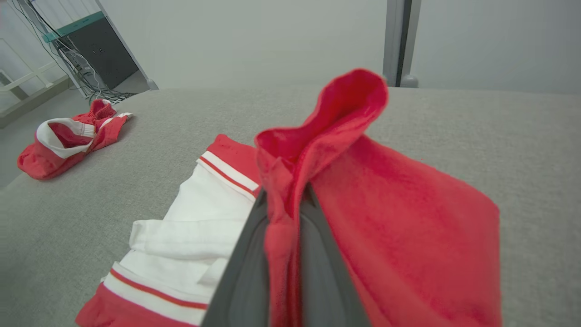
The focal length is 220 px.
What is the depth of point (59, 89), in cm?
230.7
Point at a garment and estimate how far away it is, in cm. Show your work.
Pixel: (69, 137)
Edges: (62, 118), (84, 156)
Size in the image = √((84 - 62)² + (156 - 118)²) = 44 px
Actual size ≈ 6.5 cm
Depth = focal length · actual size / size in the image = 220 · 6.5 / 44 = 32.5 cm
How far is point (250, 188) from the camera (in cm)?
19.7
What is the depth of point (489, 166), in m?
0.180
